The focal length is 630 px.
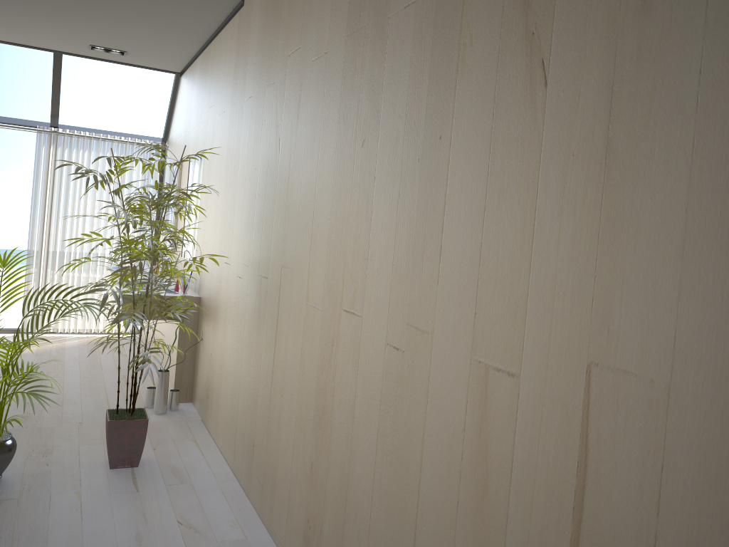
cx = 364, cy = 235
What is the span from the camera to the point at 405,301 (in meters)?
1.84

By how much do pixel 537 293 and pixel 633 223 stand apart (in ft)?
0.92

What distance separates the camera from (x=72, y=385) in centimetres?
475

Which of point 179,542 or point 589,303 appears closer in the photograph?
point 589,303

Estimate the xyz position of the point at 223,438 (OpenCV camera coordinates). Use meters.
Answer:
(-0.82, 1.18, 3.67)

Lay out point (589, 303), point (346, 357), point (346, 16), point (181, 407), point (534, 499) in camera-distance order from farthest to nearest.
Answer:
point (181, 407), point (346, 16), point (346, 357), point (534, 499), point (589, 303)

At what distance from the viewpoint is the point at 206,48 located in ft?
16.8

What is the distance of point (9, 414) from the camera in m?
3.99

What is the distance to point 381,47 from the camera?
2.12 metres

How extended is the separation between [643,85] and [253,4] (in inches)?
123

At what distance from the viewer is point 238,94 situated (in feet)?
13.0

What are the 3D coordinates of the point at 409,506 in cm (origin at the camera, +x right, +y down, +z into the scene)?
(12, 74, 173)

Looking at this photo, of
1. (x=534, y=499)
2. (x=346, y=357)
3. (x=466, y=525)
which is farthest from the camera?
(x=346, y=357)

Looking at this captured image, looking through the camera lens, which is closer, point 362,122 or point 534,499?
point 534,499

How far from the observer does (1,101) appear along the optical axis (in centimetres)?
1510

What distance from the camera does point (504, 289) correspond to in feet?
4.69

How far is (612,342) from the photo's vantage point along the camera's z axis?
114 centimetres

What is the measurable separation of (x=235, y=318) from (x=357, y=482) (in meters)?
1.77

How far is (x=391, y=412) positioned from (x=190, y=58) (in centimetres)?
466

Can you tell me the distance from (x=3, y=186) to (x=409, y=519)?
53.3 feet

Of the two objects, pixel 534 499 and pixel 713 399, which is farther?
pixel 534 499

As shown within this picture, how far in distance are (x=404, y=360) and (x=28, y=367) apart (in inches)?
83.3

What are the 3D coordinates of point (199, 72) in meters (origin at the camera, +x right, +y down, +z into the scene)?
(-1.39, -1.38, 5.33)
